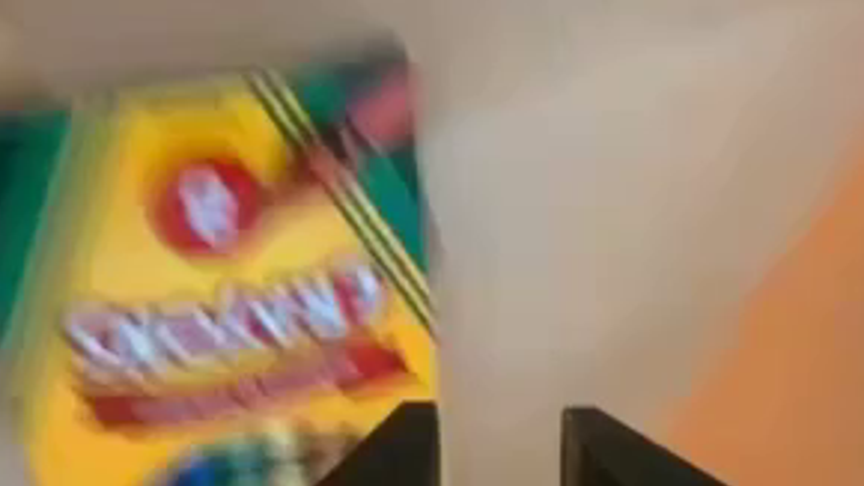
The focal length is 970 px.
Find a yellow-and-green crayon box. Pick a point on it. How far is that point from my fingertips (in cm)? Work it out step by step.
Where the fingertips would meet: at (502, 443), depth: about 11.0 cm
Yellow-and-green crayon box: at (189, 210), depth: about 15.1 cm
Ahead = object depth - fingertip depth = 15.1 - 11.0 = 4.1 cm
Right of the fingertips: about -4.5 cm
Down from the fingertips: about -2.9 cm
Straight-line distance = sqrt(ahead^2 + right^2 + down^2) = sqrt(4.1^2 + (-4.5)^2 + (-2.9)^2) = 6.7 cm
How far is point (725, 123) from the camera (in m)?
0.183
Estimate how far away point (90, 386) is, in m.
0.157
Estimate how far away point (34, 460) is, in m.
0.160
